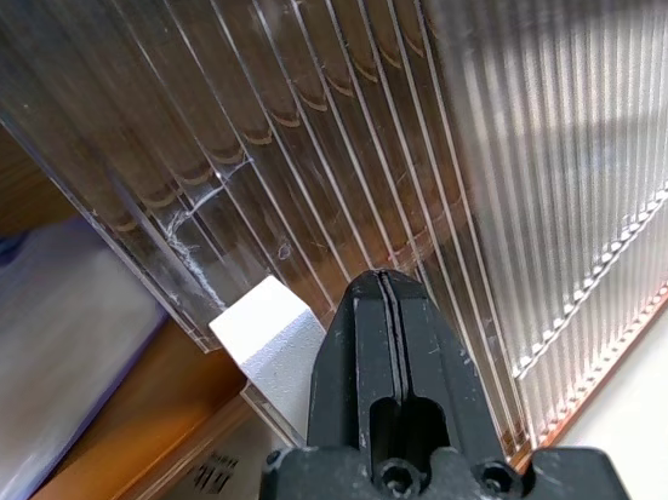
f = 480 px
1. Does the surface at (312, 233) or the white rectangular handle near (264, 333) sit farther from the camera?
The surface at (312, 233)
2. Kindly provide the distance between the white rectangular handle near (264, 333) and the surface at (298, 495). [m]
0.047 m
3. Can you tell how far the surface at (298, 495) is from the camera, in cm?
5.7 cm
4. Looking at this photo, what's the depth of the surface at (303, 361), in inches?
3.9 in
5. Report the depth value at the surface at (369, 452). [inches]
2.6 in
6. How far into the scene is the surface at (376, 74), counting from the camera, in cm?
11.7 cm
